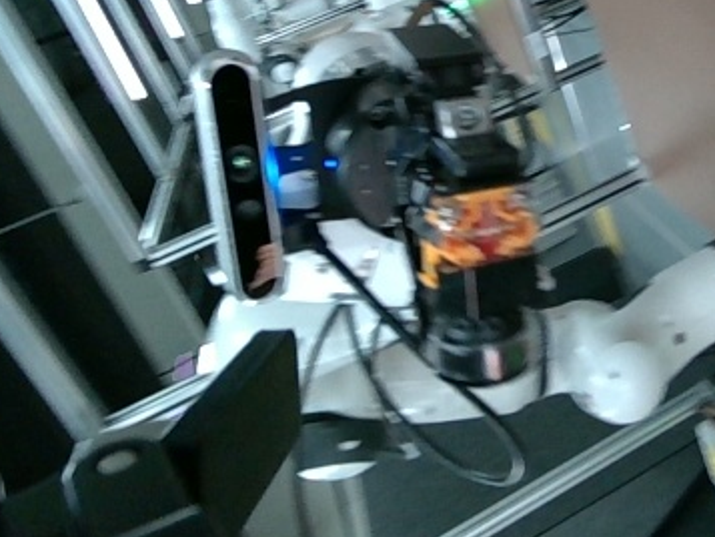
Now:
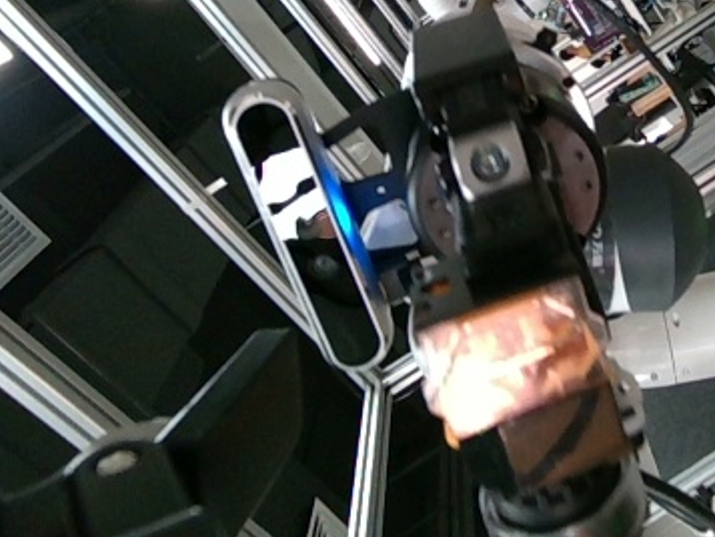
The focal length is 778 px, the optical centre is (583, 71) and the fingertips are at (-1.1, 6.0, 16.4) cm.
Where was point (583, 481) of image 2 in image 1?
[501, 320]
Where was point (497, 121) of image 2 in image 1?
[468, 95]
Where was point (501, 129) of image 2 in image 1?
[471, 100]
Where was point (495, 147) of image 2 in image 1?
[469, 110]
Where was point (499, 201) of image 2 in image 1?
[473, 140]
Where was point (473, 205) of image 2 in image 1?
[454, 140]
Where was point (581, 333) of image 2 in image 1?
[526, 220]
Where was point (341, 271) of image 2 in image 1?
[261, 216]
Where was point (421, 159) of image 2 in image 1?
[356, 132]
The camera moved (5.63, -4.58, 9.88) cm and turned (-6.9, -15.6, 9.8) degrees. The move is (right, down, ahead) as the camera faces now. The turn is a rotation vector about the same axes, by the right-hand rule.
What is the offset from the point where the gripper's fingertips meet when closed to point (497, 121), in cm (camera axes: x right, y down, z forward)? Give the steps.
Same point in image 1: (468, 95)
Lens distortion: small
Corrected for the turn = (468, 95) rotated by (6.9, 15.6, -9.8) degrees = (678, 2)
Shift in x = 678 − 497 = 181 px
Pixels from centre = 678 − 583 = 95 px
Depth = (focal length × move right − pixels from centre × move ahead) / shift = (778 × 5.63 − 95 × 9.88) / 181 = (4380.14 − 938.6) / 181 = 3441.54 / 181 = 19.0 cm
Right of the camera = (x − centre x) × depth / focal length = (497 − 583) × 19.0 / 778 = -2.1 cm
Down from the camera = (y − centre y) × depth / focal length = (121 − 71) × 19.0 / 778 = 1.2 cm
Offset = (right, down, depth) − fingertips = (-2.1, 1.2, 19.0) − (-1.1, 6.0, 16.4) = (-1.0, -4.8, 2.6) cm
Is that point where the fingertips would close? no
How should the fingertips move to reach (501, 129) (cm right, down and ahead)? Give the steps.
Same point in image 1: (471, 100)
Lens distortion: small
Corrected for the turn = (471, 100) rotated by (6.9, 15.6, -9.8) degrees = (682, 7)
Shift in x = 682 − 501 = 181 px
Pixels from centre = 682 − 583 = 99 px
Depth = (focal length × move right − pixels from centre × move ahead) / shift = (778 × 5.63 − 99 × 9.88) / 181 = (4380.14 − 978.12) / 181 = 3402.02 / 181 = 18.8 cm
Right of the camera = (x − centre x) × depth / focal length = (501 − 583) × 18.8 / 778 = -2.0 cm
Down from the camera = (y − centre y) × depth / focal length = (129 − 71) × 18.8 / 778 = 1.4 cm
Offset = (right, down, depth) − fingertips = (-2.0, 1.4, 18.8) − (-1.1, 6.0, 16.4) = (-0.9, -4.6, 2.4) cm
Is that point where the fingertips would close? no
